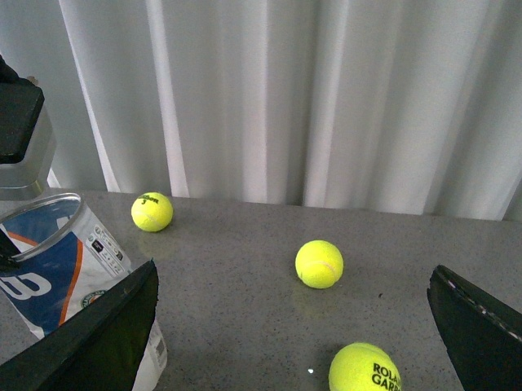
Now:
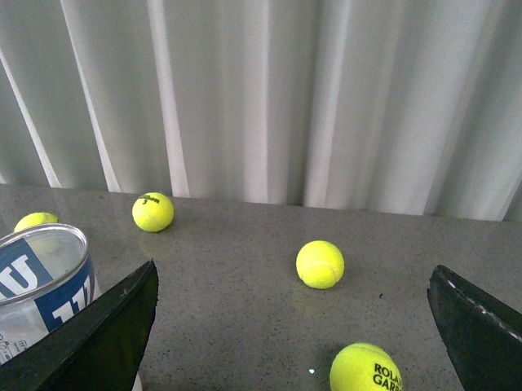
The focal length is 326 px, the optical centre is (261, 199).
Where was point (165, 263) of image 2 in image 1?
[165, 263]
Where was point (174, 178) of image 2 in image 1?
[173, 178]
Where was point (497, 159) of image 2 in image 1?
[497, 158]
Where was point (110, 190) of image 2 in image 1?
[109, 190]
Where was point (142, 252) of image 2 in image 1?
[141, 252]
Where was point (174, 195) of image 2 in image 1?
[174, 194]
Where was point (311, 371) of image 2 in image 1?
[311, 370]
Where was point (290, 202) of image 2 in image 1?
[290, 202]
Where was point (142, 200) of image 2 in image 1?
[141, 200]
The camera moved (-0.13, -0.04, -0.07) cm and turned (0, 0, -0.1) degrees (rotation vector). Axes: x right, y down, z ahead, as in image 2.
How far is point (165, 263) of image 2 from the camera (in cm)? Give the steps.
In image 1: (165, 263)
Lens distortion: small
Corrected for the turn = (165, 263) rotated by (0, 0, 0.1) degrees = (165, 263)
Shift in x = 165 - 165 = 0 px, too small to triangulate
Estimated depth ≈ 50.9 cm
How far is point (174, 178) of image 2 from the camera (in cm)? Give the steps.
In image 1: (173, 178)
Lens distortion: small
Corrected for the turn = (173, 178) rotated by (0, 0, 0.1) degrees = (173, 178)
Shift in x = 173 - 174 = -1 px, too small to triangulate
Estimated depth ≈ 66.1 cm
